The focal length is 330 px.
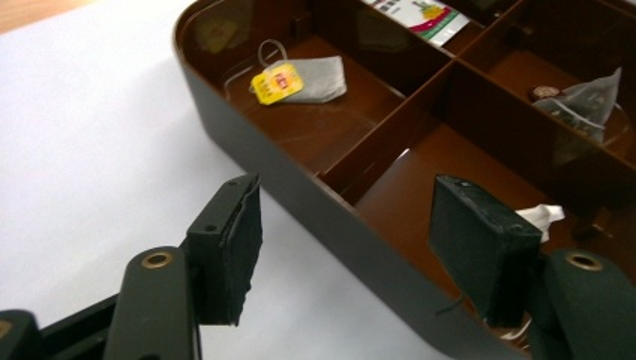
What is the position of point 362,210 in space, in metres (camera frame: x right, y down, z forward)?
(0.026, 0.018, 0.194)

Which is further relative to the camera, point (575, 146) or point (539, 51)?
point (539, 51)

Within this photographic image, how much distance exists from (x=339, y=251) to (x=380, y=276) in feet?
0.09

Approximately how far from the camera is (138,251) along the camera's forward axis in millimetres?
177

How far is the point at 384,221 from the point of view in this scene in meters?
0.19

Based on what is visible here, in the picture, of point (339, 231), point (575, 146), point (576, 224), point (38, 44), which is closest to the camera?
point (339, 231)

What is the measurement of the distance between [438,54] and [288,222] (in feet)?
0.45

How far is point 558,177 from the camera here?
0.19m

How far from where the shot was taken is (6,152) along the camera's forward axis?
0.654 feet

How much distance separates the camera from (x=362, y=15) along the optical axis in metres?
0.22

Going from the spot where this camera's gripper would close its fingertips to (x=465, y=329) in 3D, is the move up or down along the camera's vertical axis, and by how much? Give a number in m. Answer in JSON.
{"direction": "down", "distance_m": 0.048}

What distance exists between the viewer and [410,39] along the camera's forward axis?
0.21 metres

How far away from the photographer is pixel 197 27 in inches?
7.73

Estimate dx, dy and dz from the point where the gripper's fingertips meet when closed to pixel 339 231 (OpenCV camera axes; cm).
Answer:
(0.0, 1.6, 3.7)

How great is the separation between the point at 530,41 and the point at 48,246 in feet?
1.19

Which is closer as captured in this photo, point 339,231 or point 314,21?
point 339,231

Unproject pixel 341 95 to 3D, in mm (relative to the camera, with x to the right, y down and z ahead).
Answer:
(17, -61, 235)

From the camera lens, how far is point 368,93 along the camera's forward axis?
238 mm

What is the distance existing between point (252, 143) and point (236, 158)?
0.04 metres

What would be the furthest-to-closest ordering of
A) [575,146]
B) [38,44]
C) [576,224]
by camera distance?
1. [38,44]
2. [576,224]
3. [575,146]

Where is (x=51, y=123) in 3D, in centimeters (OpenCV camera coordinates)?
(-17.4, -3.7, 21.1)

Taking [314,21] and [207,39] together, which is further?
[314,21]

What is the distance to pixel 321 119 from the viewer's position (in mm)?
224

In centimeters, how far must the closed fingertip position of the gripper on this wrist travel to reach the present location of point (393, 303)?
7.6

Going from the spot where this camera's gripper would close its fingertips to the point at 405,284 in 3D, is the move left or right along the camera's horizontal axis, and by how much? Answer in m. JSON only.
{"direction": "right", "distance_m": 0.026}

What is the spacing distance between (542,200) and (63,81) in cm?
33.3

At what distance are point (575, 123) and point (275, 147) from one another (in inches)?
8.19
